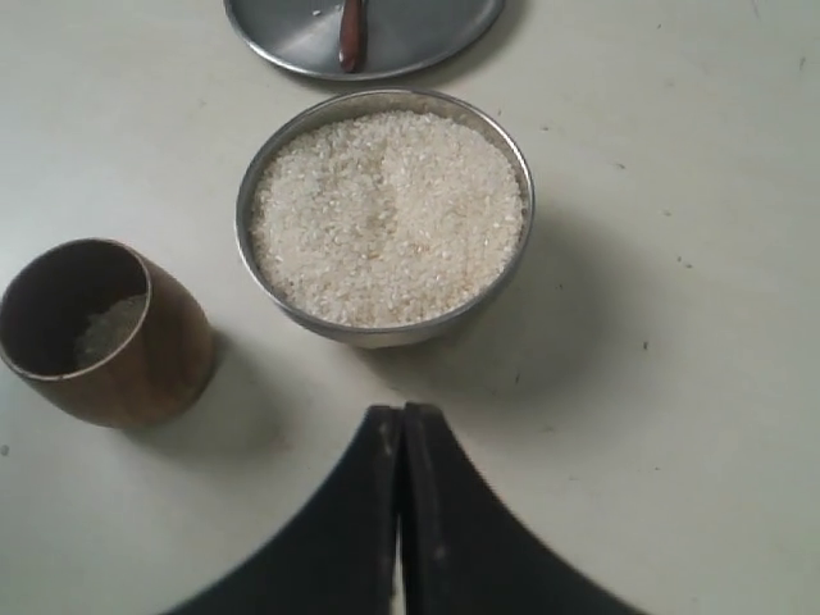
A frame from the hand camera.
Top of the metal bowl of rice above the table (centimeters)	6.5
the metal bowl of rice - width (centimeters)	13.5
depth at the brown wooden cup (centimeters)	27.3
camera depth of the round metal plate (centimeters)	42.9
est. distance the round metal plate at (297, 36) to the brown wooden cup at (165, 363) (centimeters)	25.6
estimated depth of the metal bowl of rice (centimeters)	30.3
